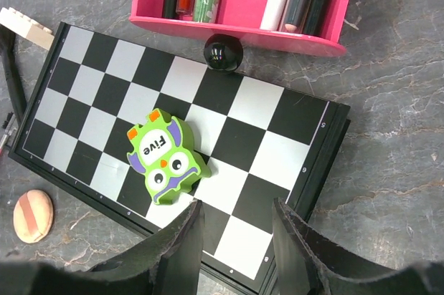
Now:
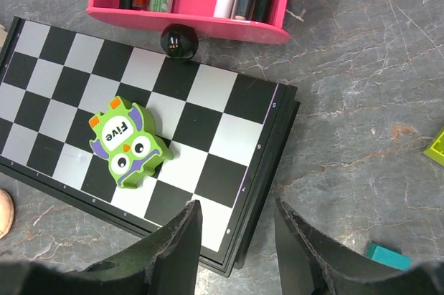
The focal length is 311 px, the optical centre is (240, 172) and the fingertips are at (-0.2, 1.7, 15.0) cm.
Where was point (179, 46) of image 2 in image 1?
[222, 57]
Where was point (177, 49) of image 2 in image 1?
[220, 60]
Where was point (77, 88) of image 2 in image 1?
[117, 96]
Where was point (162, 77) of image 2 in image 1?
[203, 89]
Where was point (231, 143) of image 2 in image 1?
[273, 164]
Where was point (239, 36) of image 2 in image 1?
[288, 47]
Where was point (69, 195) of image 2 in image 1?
[105, 206]
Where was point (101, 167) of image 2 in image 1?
[137, 181]
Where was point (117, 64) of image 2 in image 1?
[158, 73]
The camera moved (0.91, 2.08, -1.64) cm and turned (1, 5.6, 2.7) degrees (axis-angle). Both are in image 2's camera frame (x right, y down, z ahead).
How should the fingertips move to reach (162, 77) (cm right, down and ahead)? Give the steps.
Match in image 1: (203, 89)
Lens distortion: small
Without the rotation = (203, 89) rotated by (-1, -5.6, -2.7) degrees = (168, 96)
Shift in y = 96 - 77 = 19 px
Pixels from centre = 96 - 172 = -76 px
Depth = (focal length * move down - pixels from centre * move ahead) / shift = (311 * 2.08 - (-76) * (-1.64)) / 19 = (646.88 - 124.64) / 19 = 522.24 / 19 = 27.5 cm
Right of the camera = (x - centre x) * depth / focal length = (162 - 240) * 27.5 / 311 = -6.9 cm
Down from the camera = (y - centre y) * depth / focal length = (77 - 172) * 27.5 / 311 = -8.4 cm
Offset = (right, down, depth) - fingertips = (-6.9, -8.4, 27.5) - (-0.2, 1.7, 15.0) = (-6.7, -10.1, 12.5) cm
Between the fingers? no
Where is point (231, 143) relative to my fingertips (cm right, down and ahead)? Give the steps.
Match in image 1: (273, 164)
Lens distortion: small
Without the rotation = (273, 164) rotated by (-1, -5.6, -2.7) degrees = (242, 169)
Shift in y = 169 - 143 = 26 px
Pixels from centre = 169 - 172 = -3 px
Depth = (focal length * move down - pixels from centre * move ahead) / shift = (311 * 2.08 - (-3) * (-1.64)) / 26 = (646.88 - 4.92) / 26 = 641.96 / 26 = 24.7 cm
Right of the camera = (x - centre x) * depth / focal length = (231 - 240) * 24.7 / 311 = -0.7 cm
Down from the camera = (y - centre y) * depth / focal length = (143 - 172) * 24.7 / 311 = -2.3 cm
Offset = (right, down, depth) - fingertips = (-0.7, -2.3, 24.7) - (-0.2, 1.7, 15.0) = (-0.5, -4.0, 9.7) cm
Between the fingers? no
